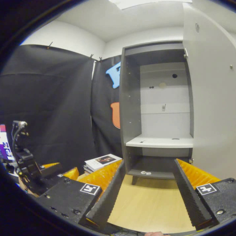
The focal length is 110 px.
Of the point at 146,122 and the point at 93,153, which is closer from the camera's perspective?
the point at 146,122

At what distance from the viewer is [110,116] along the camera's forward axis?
1.180m

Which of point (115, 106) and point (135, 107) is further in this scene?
point (115, 106)

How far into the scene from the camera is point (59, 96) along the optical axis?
102.4 cm

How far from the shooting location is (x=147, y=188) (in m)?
0.483

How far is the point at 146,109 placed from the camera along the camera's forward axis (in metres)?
0.747

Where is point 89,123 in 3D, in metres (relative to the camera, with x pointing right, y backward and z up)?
(-0.338, -1.232, -0.068)

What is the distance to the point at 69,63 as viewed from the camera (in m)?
1.042

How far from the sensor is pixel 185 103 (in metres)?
0.603

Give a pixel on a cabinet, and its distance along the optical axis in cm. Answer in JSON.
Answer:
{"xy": [157, 131], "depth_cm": 70.2}

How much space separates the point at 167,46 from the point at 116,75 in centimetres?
77.0

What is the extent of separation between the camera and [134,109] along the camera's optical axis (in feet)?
2.225

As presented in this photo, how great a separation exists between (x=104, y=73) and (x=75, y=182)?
1.398m

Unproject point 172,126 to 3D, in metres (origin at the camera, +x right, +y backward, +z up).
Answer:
(0.363, -0.650, -0.070)

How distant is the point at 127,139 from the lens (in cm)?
57.6

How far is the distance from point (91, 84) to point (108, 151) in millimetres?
927

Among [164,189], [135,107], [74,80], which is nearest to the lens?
[164,189]

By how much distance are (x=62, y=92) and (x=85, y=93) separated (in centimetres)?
29.3
